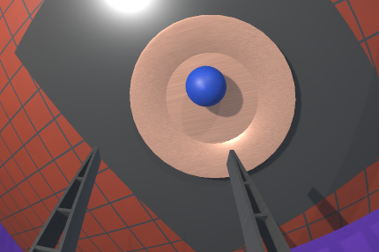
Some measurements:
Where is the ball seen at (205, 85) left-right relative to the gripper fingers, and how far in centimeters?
3.5 to the right
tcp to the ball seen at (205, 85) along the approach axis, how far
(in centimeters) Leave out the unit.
9.1
